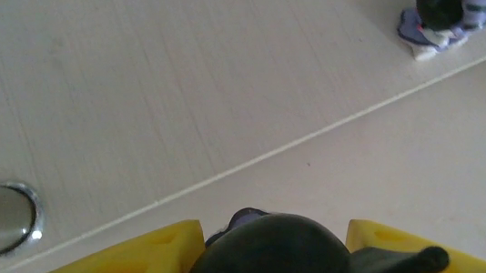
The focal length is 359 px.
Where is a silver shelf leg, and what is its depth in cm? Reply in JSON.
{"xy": [4, 217], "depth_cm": 12.7}
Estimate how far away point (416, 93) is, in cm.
25.4
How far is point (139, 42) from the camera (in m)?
0.169
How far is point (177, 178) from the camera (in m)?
0.156
